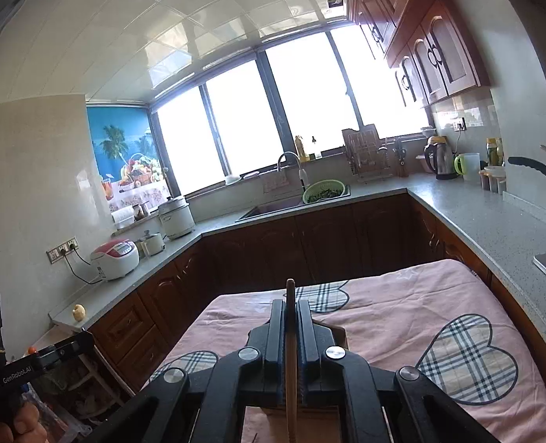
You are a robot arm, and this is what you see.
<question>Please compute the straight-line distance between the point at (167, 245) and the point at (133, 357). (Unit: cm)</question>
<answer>Looks like 91.2 centimetres.</answer>
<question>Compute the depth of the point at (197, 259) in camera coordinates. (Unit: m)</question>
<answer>It's 1.634 metres away.</answer>
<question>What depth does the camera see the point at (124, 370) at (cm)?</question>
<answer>84.6 centimetres or so.</answer>
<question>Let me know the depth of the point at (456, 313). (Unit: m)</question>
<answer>That's 0.353 metres.</answer>
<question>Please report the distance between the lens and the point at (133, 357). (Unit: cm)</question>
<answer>Roughly 92.7 centimetres from the viewpoint.</answer>
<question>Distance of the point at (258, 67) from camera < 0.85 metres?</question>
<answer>no</answer>
